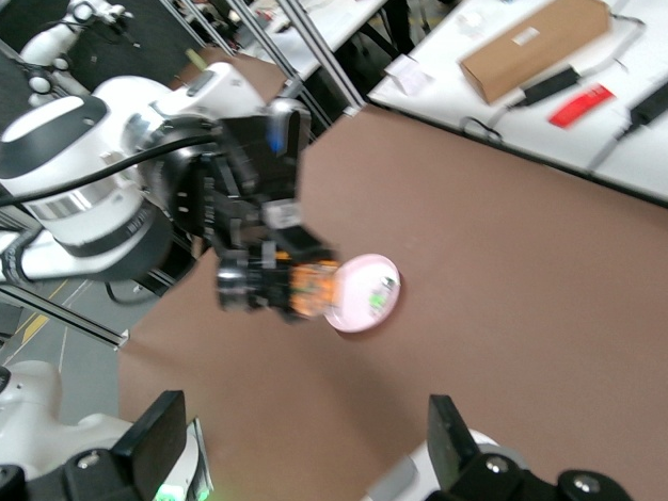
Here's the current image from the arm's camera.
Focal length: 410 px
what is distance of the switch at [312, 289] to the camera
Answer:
32.4 centimeters
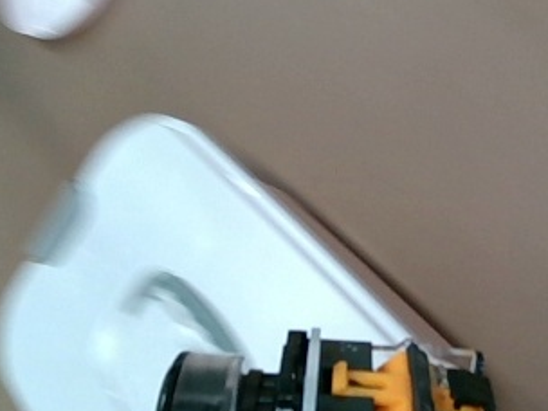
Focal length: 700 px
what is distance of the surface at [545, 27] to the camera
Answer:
50.0 centimeters
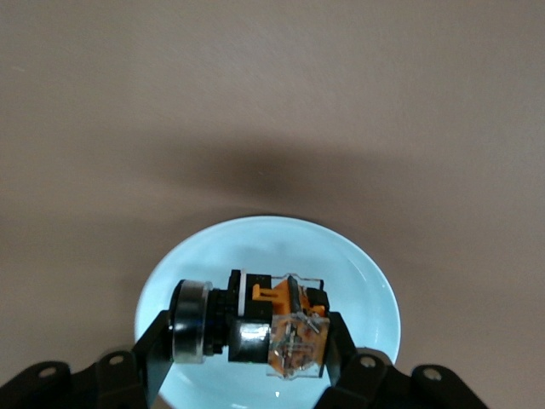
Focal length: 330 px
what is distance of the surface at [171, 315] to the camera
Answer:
13.4 centimeters
